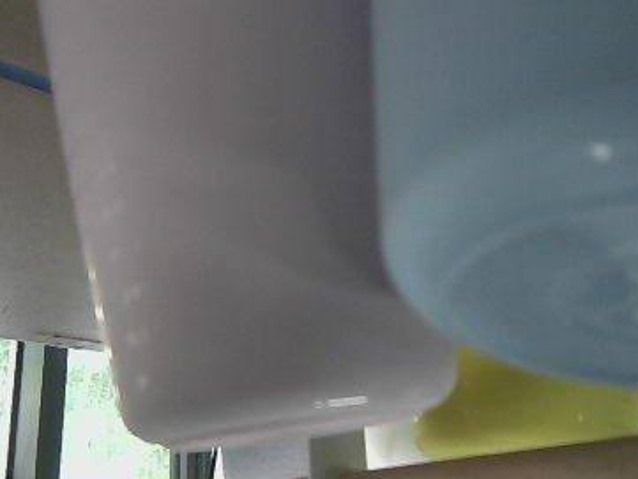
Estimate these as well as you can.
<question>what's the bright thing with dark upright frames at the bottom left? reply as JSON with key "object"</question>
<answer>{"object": "window"}</answer>
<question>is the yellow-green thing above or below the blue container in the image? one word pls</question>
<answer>Below</answer>
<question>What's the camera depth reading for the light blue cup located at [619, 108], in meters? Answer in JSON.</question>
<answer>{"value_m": 0.063}</answer>
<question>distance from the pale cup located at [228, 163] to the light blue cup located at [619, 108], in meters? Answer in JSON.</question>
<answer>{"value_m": 0.062}</answer>
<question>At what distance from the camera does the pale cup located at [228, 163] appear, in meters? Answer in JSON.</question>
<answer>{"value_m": 0.114}</answer>
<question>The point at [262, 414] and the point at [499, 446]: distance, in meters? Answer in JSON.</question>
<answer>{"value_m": 0.097}</answer>
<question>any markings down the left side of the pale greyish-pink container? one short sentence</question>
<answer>There's a column of small, faint light marks running down its left side.</answer>
